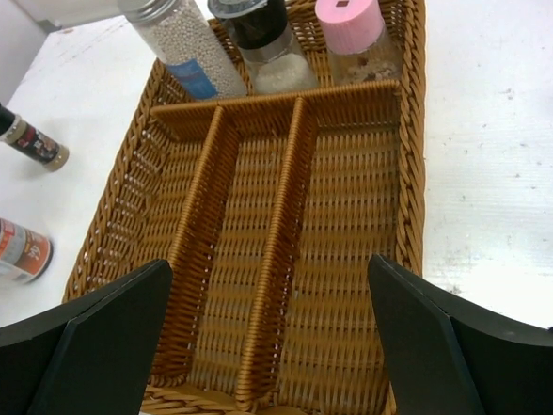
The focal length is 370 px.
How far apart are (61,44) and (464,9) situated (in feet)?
2.184

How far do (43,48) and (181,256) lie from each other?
63.1cm

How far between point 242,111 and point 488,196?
0.761 feet

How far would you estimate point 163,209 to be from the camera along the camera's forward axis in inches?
15.57

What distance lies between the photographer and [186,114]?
0.388 meters

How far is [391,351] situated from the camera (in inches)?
4.57

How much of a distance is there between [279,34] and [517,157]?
0.722 feet

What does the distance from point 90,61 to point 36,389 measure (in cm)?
66.6

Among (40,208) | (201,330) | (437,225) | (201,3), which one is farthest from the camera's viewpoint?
(201,3)

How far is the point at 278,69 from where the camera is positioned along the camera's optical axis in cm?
33.7

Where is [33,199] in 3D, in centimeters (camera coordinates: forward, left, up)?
(50.7, 33.3, 1.0)

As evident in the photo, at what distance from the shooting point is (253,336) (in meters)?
0.243

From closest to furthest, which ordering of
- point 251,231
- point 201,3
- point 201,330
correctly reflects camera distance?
point 201,330 → point 251,231 → point 201,3

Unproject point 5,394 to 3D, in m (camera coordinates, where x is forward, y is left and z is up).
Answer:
(0.060, 0.045, -0.031)

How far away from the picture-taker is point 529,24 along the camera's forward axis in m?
0.351

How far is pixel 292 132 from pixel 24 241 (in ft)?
1.077

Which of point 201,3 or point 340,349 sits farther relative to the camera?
point 201,3

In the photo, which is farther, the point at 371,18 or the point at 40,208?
the point at 40,208

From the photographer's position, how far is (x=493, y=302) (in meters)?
0.259

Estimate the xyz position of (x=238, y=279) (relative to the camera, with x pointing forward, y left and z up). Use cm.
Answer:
(32.9, 3.4, -6.5)

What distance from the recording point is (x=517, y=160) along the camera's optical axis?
29.8cm

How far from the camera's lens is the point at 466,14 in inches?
15.07

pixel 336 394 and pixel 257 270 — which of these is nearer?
pixel 336 394
